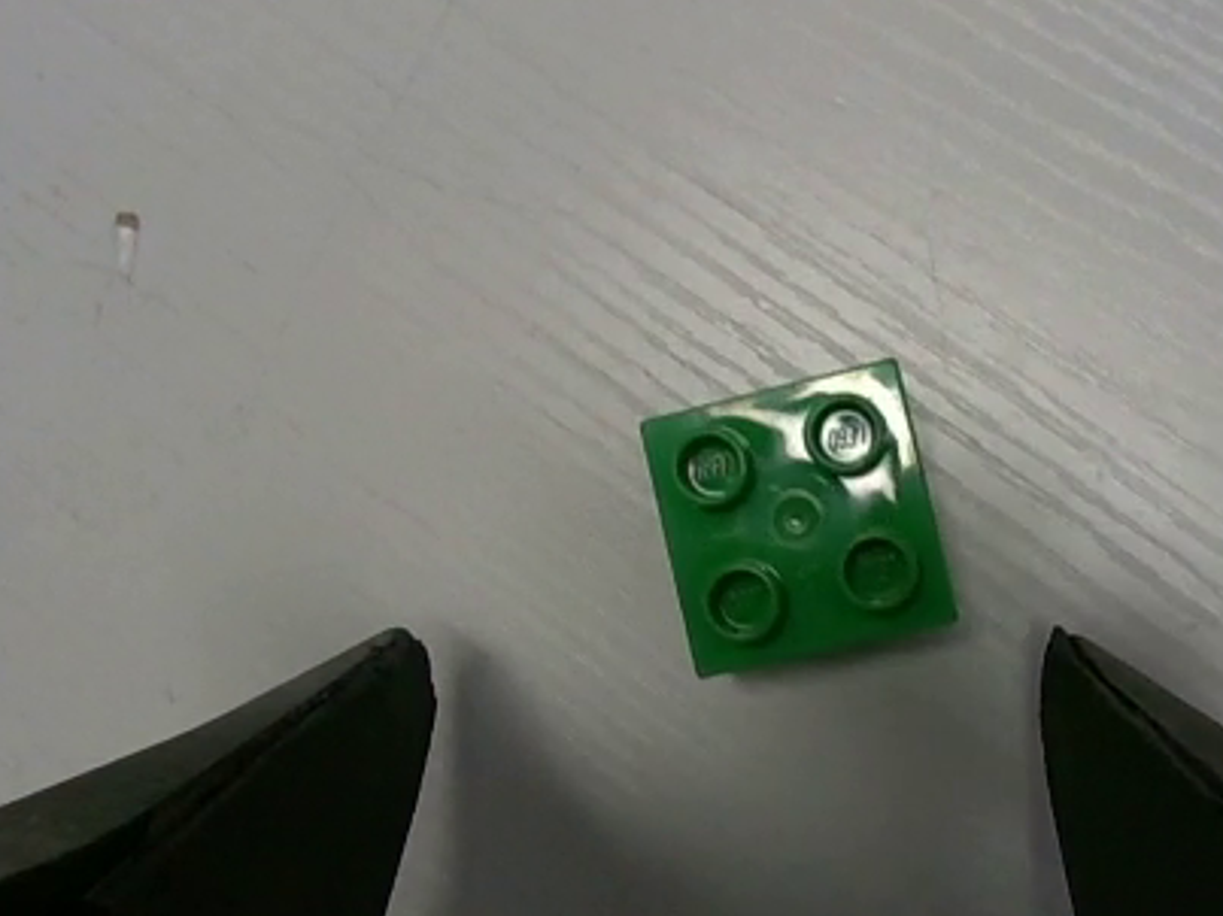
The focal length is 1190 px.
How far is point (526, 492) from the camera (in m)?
0.162
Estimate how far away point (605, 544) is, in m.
0.160
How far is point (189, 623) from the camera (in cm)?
16.7
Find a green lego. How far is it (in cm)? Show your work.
Position in the image: (799, 526)
Opposite edges: (766, 389), (829, 651)
Apparent size = sqrt((829 - 766)**2 + (651 - 389)**2) = 269 px
Physical size ~ 3.1 cm
Distance = focal length * physical size / apparent size = 1190 * 3.1 / 269 = 13.7 cm
